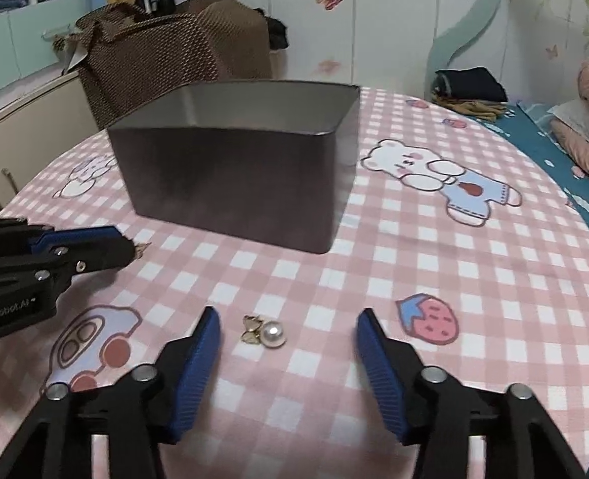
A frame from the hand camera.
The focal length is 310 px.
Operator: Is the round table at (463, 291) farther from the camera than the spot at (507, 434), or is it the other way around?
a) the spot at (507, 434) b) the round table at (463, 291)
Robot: b
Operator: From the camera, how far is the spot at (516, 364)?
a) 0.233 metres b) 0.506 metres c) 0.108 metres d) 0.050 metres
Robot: c
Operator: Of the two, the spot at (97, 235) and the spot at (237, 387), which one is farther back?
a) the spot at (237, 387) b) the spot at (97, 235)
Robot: b
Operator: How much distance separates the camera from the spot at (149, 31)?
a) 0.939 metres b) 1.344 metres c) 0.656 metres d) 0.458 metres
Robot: c
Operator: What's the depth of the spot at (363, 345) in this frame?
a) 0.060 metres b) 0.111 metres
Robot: b
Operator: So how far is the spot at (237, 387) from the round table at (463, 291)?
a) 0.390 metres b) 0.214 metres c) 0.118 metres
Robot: c
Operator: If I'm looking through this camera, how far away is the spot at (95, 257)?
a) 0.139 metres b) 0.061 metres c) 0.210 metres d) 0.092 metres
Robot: a
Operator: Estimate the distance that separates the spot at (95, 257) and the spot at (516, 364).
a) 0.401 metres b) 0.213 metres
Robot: b
